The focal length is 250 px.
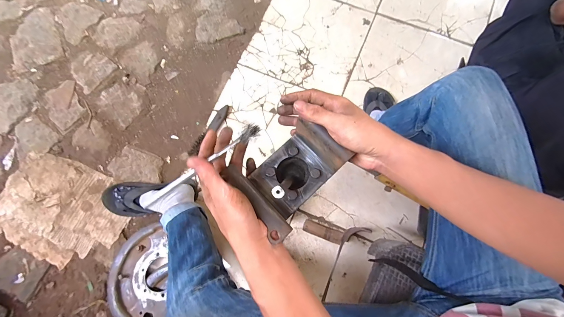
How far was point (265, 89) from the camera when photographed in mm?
916

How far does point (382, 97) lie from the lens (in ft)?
2.81

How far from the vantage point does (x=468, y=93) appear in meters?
0.37

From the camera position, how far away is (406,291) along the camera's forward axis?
484mm

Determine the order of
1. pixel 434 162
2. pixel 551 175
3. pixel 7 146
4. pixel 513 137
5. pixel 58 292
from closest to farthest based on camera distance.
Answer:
pixel 434 162 < pixel 513 137 < pixel 551 175 < pixel 58 292 < pixel 7 146

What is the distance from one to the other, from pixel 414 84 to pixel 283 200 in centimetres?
81.8

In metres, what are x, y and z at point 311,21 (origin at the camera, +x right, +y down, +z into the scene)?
(0.114, -0.531, 0.968)

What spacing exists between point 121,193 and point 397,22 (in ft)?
3.72

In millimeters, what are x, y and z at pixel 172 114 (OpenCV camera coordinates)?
(-394, -160, 902)

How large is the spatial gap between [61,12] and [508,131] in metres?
1.45

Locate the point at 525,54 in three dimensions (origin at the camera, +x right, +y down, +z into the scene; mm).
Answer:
(664, -284, 681)

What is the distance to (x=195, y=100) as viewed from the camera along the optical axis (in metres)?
0.91

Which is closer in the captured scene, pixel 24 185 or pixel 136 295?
pixel 136 295

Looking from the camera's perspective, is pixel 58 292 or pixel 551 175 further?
pixel 58 292

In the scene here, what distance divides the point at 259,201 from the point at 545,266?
1.016 ft

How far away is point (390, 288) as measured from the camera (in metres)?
0.49

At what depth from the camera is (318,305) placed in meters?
0.29

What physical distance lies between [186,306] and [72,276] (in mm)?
575

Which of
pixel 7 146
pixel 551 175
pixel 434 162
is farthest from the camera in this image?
pixel 7 146

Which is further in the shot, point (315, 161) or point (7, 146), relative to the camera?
point (7, 146)

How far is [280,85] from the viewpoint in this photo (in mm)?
923

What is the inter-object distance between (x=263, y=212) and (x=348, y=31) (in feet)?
2.97

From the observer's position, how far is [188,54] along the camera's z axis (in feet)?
3.08
